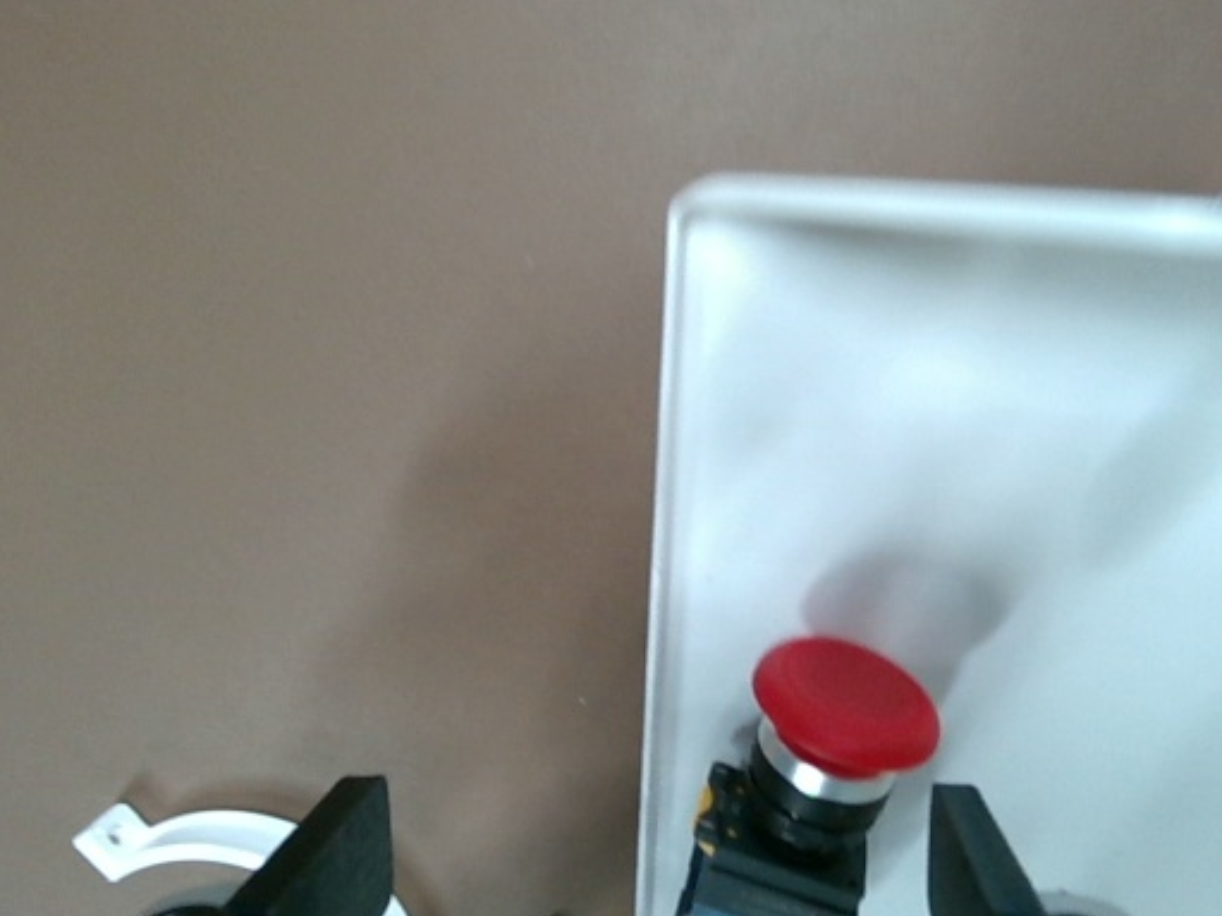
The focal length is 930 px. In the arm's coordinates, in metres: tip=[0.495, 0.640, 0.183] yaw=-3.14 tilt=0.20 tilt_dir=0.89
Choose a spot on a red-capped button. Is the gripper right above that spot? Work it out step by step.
Red-capped button: pixel (847, 706)
Where the gripper would land: (701, 690)
Offset right in the picture ≈ 0.032 m
Offset up in the picture ≈ 0.008 m
Picture right, in the arm's axes = (cos(yaw), sin(yaw)) = (cos(-3.14), sin(-3.14)) = (-1.000, -0.002)
Picture up, in the arm's axes = (-sin(yaw), cos(yaw)) = (0.002, -1.000)
Move = offset right × picture right + offset up × picture up = 0.032 × (-1.000, -0.002) + 0.008 × (0.002, -1.000) = (-0.032, -0.008) m
Target = tip + move = (0.495, 0.640) + (-0.032, -0.008) = (0.463, 0.632) m
Length of the move = √((-0.032)² + (-0.008)²) = 0.033 m
Lined up (within 0.02 m)? 0.033 ≥ 0.02, so no
